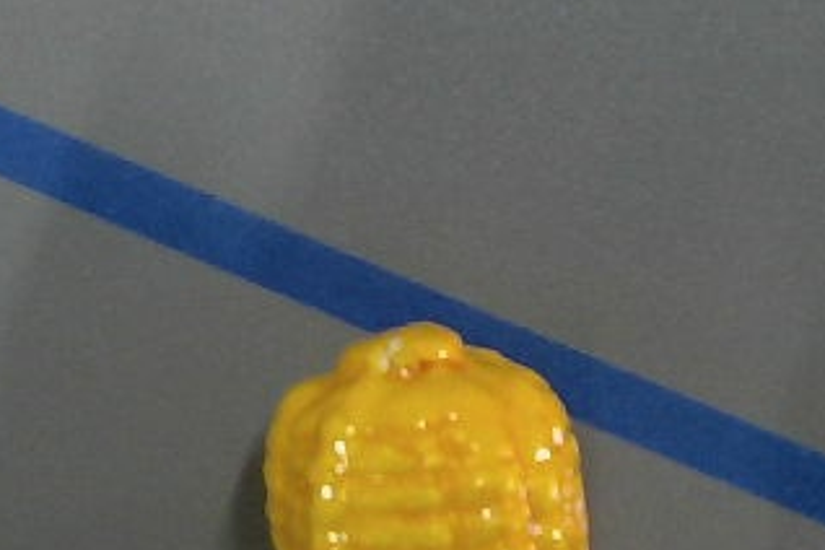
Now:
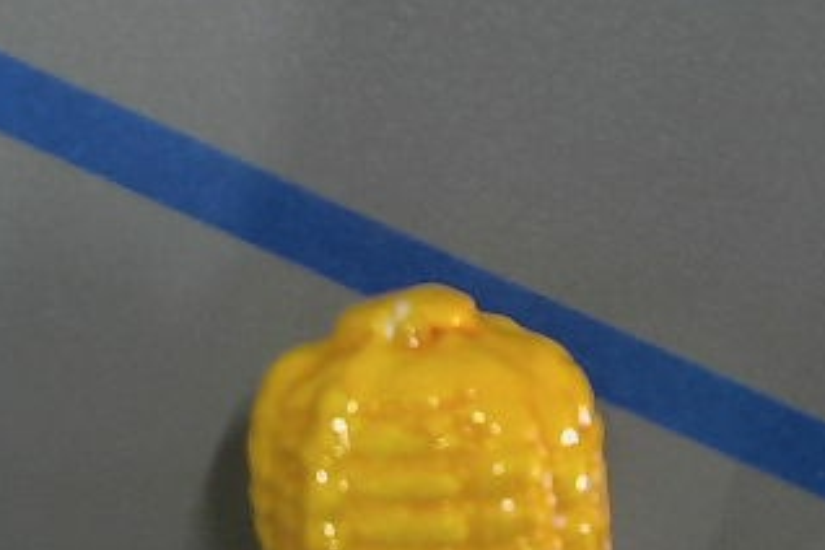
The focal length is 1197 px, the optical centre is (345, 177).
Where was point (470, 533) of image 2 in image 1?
[454, 539]
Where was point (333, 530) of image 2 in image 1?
[335, 538]
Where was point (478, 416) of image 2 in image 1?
[460, 437]
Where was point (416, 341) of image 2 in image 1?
[407, 372]
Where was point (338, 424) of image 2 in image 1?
[339, 445]
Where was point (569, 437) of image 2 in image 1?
[542, 454]
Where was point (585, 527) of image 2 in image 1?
[557, 534]
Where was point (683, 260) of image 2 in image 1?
[656, 296]
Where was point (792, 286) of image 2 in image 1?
[756, 318]
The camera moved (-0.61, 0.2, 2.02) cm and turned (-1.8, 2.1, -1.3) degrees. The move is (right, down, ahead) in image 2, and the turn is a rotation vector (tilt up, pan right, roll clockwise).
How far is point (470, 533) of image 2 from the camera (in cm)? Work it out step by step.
Match in image 1: (454, 539)
Lens distortion: small
Corrected for the turn = (454, 539) rotated by (1.8, -2.1, 1.3) degrees = (401, 499)
Parallax in x = 401 - 470 = -69 px
Pixels from centre = 401 - 345 = 56 px
Depth = (focal length * move right - pixels from centre * move ahead) / parallax = (1197 * (-0.61) - 56 * 2.02) / (-69) = (-730.17 - 113.12) / (-69) = -843.29 / (-69) = 12.2 cm
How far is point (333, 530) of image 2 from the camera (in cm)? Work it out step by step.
Match in image 1: (335, 538)
Lens distortion: small
Corrected for the turn = (335, 538) rotated by (1.8, -2.1, 1.3) degrees = (284, 497)
Parallax in x = 284 - 333 = -49 px
Pixels from centre = 284 - 345 = -61 px
Depth = (focal length * move right - pixels from centre * move ahead) / parallax = (1197 * (-0.61) - (-61) * 2.02) / (-49) = (-730.17 - (-123.22)) / (-49) = -606.95 / (-49) = 12.4 cm
